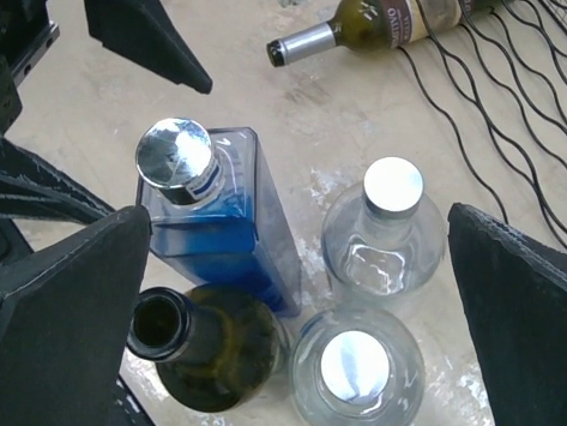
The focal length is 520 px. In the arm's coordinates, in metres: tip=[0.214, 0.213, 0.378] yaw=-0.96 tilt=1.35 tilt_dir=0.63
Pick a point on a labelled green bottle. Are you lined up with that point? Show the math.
Labelled green bottle: at (406, 7)
Spot straight below the gripper: (339, 390)
Error right in the image ≈ 0.087 m
Error up in the image ≈ 0.347 m
Image right, in the arm's axes = (cos(yaw), sin(yaw)) = (cos(-0.96), sin(-0.96)) = (0.574, -0.819)
Image up, in the arm's axes = (-sin(yaw), cos(yaw)) = (0.819, 0.574)
Move = error right × image right + error up × image up = 0.087 × (0.574, -0.819) + 0.347 × (0.819, 0.574) = (0.334, 0.128) m
Target = tip + move = (0.214, 0.213) + (0.334, 0.128) = (0.548, 0.341) m
Distance to move = √(0.334² + 0.128²) = 0.358 m
Lined up (within 0.02 m)? 0.358 ≥ 0.02, so no
